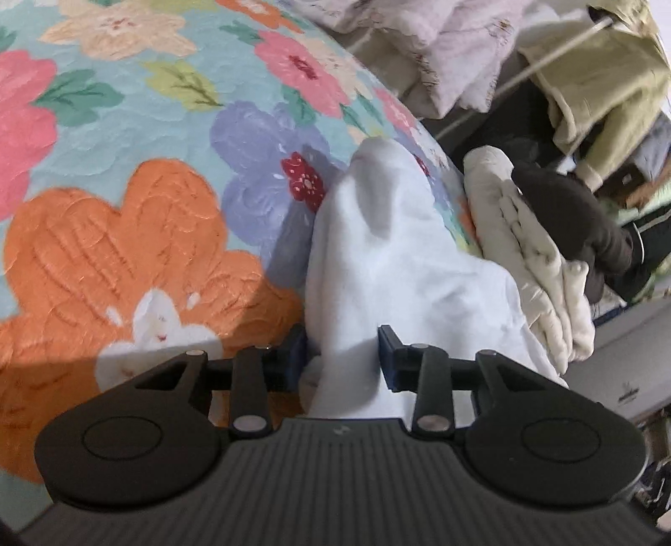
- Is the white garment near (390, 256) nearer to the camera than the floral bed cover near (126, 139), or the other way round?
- The floral bed cover.
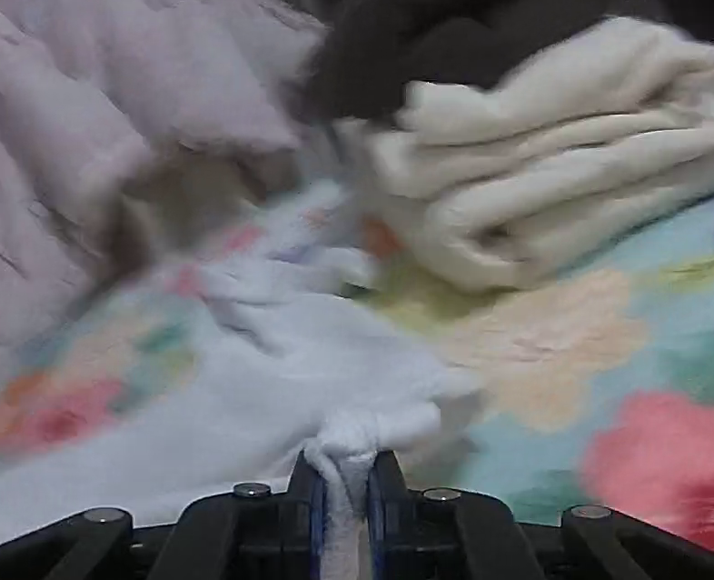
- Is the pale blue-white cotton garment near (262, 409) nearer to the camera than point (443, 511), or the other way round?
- Point (443, 511).
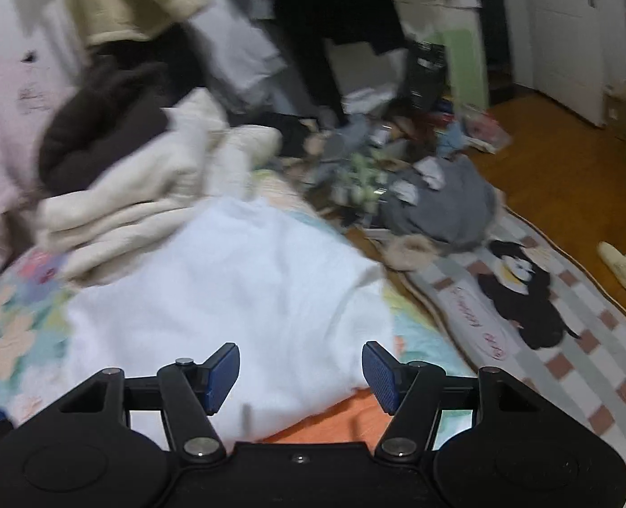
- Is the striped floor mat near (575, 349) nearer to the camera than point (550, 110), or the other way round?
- The striped floor mat near (575, 349).
